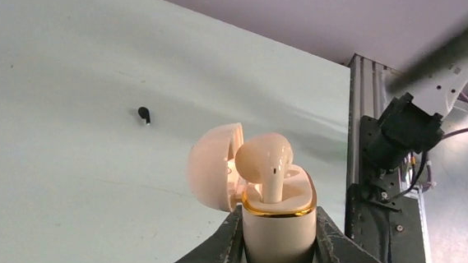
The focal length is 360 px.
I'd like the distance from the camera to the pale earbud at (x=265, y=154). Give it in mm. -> 99 mm
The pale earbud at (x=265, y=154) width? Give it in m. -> 0.015 m
